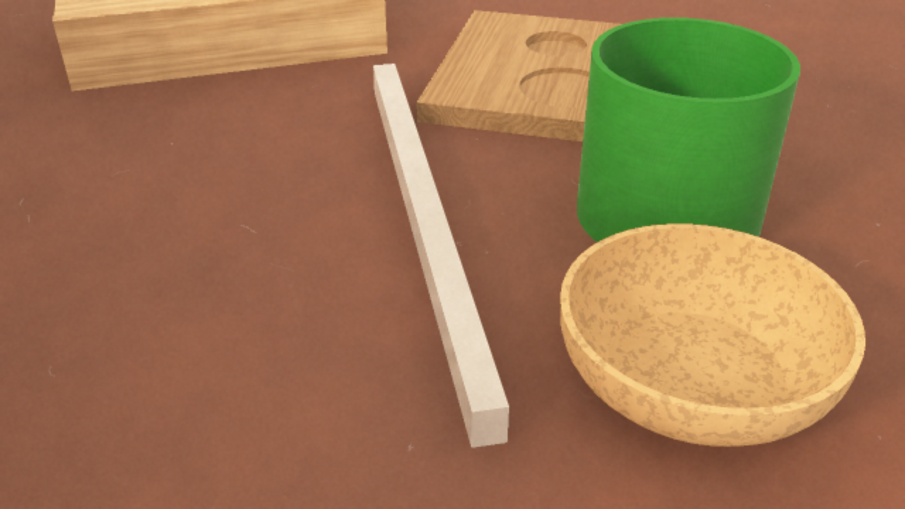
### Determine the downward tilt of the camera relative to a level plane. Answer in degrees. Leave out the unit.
36

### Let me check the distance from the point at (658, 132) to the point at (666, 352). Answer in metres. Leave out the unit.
0.084

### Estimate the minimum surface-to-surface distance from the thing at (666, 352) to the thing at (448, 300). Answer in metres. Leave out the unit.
0.025

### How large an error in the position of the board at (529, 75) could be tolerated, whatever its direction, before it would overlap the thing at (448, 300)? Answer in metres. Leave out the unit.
0.006

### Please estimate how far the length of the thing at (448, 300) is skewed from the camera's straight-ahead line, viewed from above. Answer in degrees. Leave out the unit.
11

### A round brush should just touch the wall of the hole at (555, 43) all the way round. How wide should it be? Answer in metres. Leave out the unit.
0.036

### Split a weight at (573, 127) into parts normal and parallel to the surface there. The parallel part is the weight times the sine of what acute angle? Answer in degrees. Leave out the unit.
89

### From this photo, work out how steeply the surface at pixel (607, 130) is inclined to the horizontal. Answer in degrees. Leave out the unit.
90

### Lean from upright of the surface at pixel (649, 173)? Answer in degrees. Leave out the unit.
0

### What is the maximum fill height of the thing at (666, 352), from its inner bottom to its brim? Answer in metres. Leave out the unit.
0.029

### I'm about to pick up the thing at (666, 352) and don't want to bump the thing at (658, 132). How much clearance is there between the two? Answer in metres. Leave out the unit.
0.015

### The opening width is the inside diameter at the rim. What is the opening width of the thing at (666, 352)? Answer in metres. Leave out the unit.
0.094

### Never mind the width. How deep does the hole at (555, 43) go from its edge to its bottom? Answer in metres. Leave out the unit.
0.006

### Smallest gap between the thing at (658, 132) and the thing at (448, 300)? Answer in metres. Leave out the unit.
0.063

